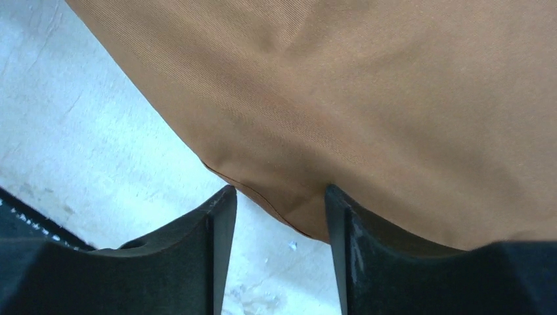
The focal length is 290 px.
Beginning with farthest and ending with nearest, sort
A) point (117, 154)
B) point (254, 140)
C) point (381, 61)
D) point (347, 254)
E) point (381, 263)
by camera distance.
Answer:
point (117, 154) → point (254, 140) → point (381, 61) → point (347, 254) → point (381, 263)

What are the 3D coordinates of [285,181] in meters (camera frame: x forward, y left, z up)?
(0.156, -0.001, -0.010)

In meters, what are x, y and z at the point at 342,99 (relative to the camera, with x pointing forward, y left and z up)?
(0.137, -0.028, 0.030)

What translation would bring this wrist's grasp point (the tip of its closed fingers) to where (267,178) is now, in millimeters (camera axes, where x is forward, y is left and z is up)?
(8, 8, 6)

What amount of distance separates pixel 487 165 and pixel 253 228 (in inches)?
4.97

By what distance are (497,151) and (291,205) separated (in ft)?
0.336

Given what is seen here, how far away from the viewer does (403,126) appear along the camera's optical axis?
0.440ft

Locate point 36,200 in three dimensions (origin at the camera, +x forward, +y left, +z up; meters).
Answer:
(0.206, 0.181, -0.028)

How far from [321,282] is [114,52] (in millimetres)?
177

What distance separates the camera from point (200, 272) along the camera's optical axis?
8.4 centimetres

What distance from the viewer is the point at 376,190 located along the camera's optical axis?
0.145m

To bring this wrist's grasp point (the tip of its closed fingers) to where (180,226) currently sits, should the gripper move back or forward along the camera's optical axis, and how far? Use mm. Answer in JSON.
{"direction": "back", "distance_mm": 59}

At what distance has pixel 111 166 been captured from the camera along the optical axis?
181 mm

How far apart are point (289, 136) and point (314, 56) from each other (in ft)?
0.131

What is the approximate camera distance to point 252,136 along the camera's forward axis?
5.87 inches

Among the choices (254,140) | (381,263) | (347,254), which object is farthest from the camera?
(254,140)

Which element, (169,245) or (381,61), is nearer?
(169,245)

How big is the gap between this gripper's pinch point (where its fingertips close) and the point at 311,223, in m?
0.028

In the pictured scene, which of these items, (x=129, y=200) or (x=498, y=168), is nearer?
(x=498, y=168)

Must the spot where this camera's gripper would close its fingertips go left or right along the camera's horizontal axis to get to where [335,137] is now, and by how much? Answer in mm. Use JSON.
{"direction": "right", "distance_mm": 27}

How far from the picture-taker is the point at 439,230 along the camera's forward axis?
5.74 inches

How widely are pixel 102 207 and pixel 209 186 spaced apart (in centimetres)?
8.5

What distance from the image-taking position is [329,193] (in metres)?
0.138

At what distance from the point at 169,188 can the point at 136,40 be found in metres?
0.085

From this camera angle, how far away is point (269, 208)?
0.537 feet

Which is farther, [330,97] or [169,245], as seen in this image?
[330,97]

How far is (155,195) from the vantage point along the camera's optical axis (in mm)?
181
